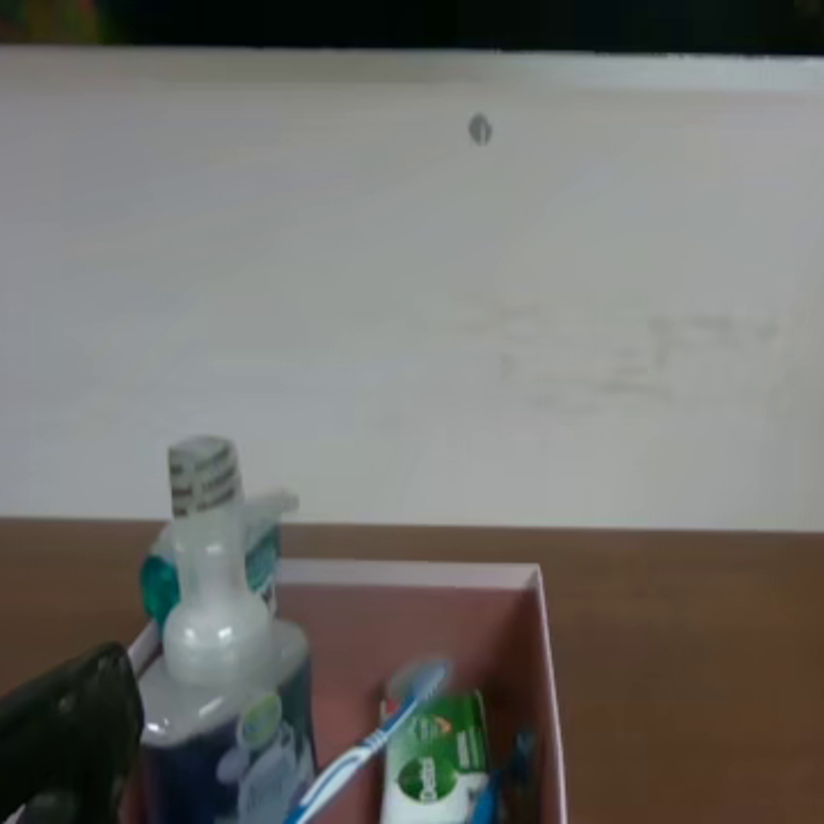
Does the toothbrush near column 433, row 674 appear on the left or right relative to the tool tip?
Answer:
Left
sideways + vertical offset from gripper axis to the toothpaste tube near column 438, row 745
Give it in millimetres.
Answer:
Left: 29 mm / down: 235 mm
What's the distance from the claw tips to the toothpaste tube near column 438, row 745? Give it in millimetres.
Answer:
308 mm
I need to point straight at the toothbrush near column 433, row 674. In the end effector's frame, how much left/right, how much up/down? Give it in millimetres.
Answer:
Left: 35 mm / down: 233 mm
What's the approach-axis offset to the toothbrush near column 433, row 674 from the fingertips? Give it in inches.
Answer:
9.5 in
